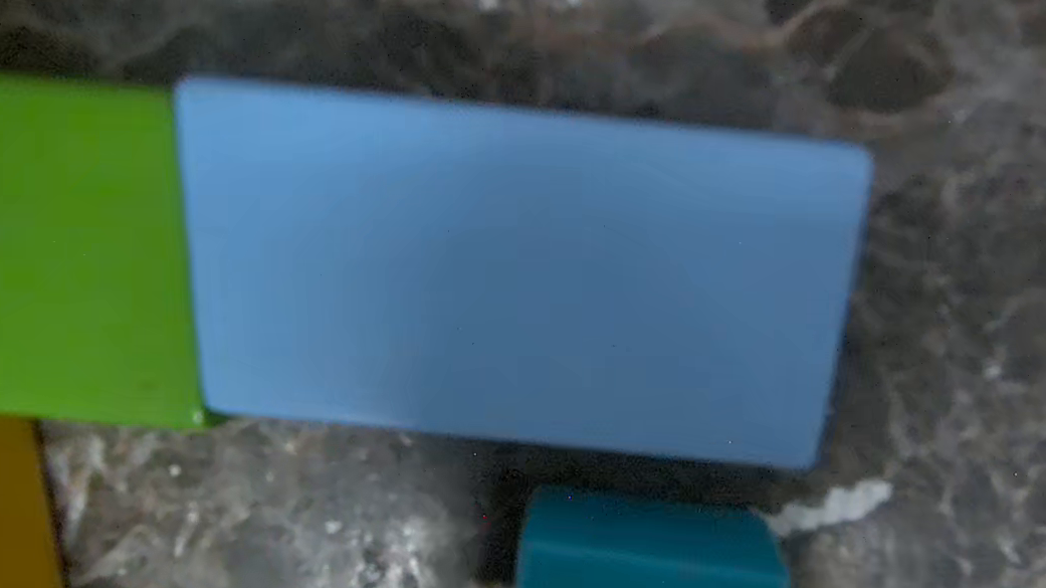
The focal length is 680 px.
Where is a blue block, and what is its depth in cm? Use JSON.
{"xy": [463, 268], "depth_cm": 6.1}
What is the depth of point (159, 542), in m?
0.087
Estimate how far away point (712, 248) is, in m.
0.060
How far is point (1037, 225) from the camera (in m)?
0.074
